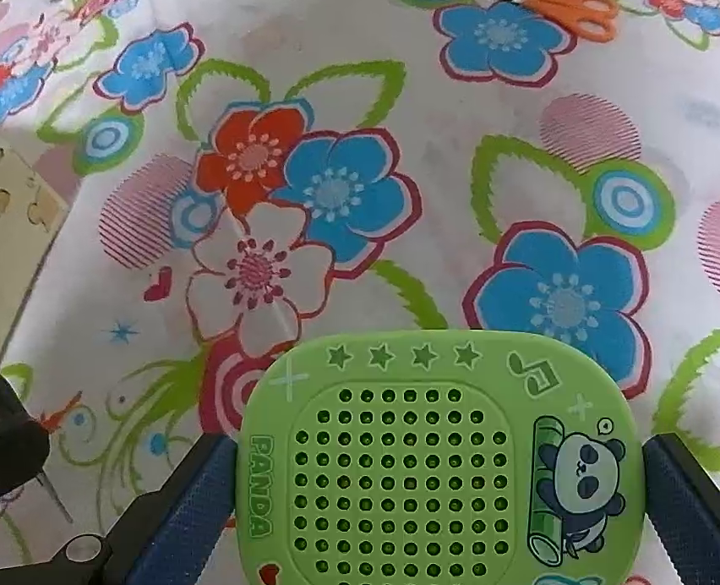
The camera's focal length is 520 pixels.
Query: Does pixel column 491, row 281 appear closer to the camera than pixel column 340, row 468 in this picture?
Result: no
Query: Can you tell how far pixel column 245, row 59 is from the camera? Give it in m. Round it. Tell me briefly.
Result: Around 0.29 m.
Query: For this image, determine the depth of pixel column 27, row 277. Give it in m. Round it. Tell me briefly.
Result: Looks like 0.23 m.
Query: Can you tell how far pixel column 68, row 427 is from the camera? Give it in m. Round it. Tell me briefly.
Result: Estimated at 0.21 m.
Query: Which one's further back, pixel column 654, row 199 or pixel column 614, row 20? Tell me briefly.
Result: The farther one is pixel column 614, row 20.
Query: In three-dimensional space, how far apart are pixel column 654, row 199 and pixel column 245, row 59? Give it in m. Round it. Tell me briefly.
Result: 0.24 m
